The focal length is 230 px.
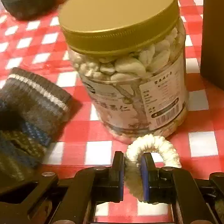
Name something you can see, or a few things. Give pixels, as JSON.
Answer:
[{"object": "clear nut jar", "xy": [130, 60]}, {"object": "cream fluffy hair tie", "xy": [155, 145]}]

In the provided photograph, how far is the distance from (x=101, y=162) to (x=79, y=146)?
0.031 metres

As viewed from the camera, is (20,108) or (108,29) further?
(20,108)

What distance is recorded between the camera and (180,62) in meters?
0.178

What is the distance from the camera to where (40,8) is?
43.4 centimetres

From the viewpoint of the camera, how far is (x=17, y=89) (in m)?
0.244

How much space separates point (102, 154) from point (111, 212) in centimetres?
6.2

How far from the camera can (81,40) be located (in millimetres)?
152

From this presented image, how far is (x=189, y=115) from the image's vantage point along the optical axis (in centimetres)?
24.3

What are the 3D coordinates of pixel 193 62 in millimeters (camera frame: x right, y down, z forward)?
(104, -63, 286)

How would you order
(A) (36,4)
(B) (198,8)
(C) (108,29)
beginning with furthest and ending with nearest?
1. (A) (36,4)
2. (B) (198,8)
3. (C) (108,29)

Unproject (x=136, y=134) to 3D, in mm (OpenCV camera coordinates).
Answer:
(23, 22, 227)

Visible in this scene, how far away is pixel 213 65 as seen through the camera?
0.239m

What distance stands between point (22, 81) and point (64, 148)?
0.088m

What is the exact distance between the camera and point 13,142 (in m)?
0.232

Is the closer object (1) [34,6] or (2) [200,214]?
(2) [200,214]

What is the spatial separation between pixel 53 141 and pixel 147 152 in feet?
0.514

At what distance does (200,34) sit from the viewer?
31.5cm
